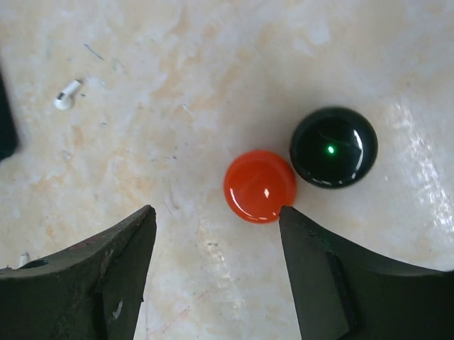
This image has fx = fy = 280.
I'm curious how wide the glossy red round case at x=259, y=186 is.
1. 10.3 cm
2. 4.7 cm
2

distance from the glossy red round case at x=259, y=186 to the glossy black round case at x=333, y=146?
1. 7.9 cm
2. 5.0 cm
2

Guess how far the tiny white earbud at x=67, y=95 is from the lens.
1. 24.3 cm
2. 8.3 cm
3. 41.7 cm
4. 14.2 cm
1

How far into the scene is the glossy red round case at x=259, y=186, counting from the camera?
1. 6.0 cm
2. 10.2 cm
3. 17.5 cm
3

